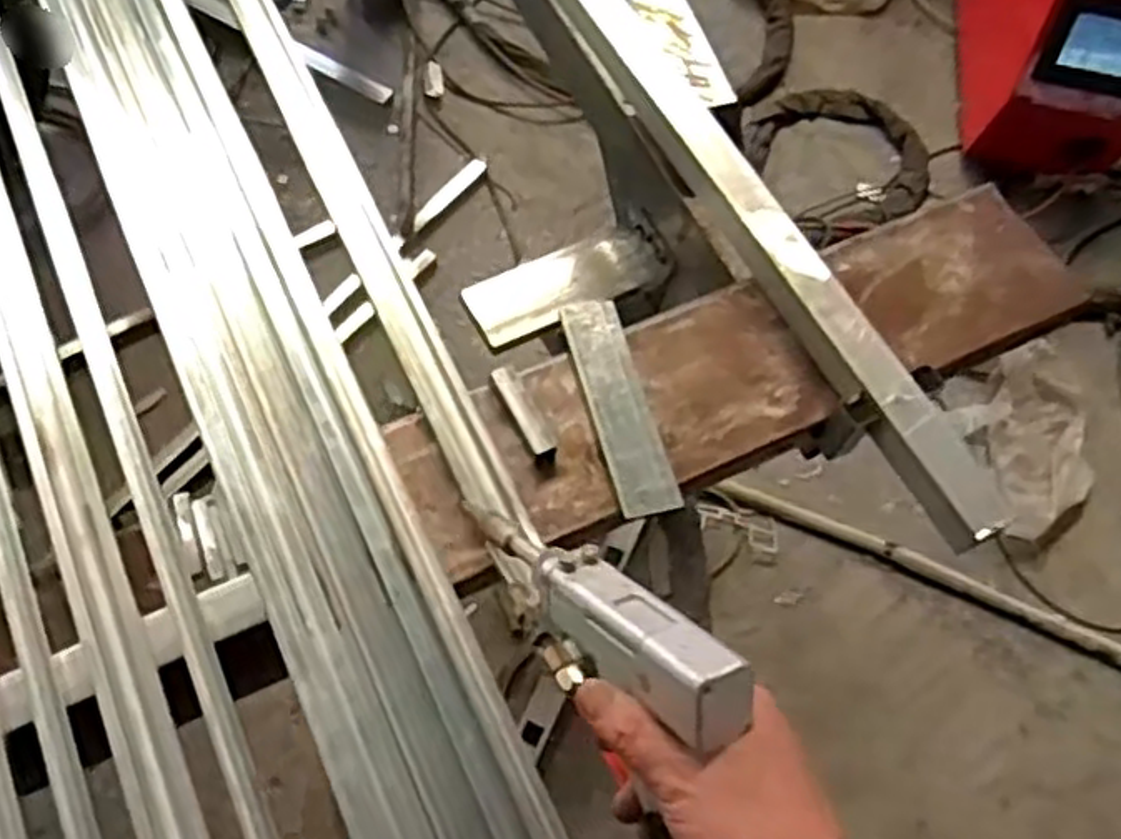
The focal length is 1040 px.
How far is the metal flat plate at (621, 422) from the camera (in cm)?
87.1
